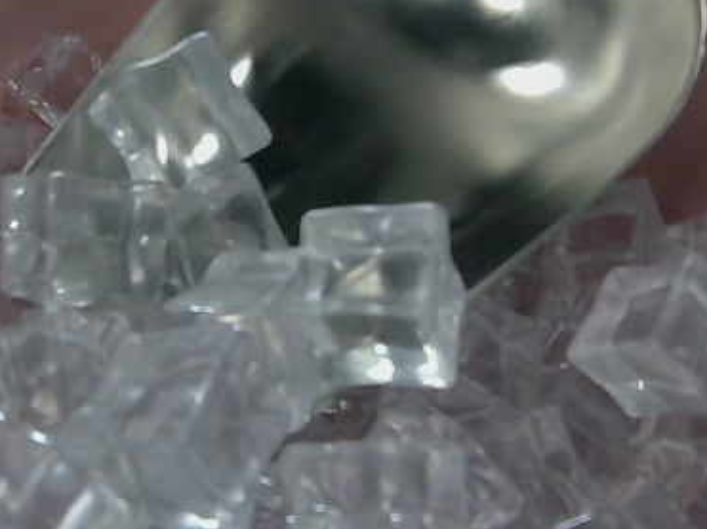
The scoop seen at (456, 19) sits 176 millimetres from the camera.
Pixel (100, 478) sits 114 millimetres from the camera.
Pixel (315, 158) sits 167 millimetres from the camera.
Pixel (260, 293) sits 130 millimetres from the camera.
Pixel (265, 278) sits 132 millimetres from the camera.
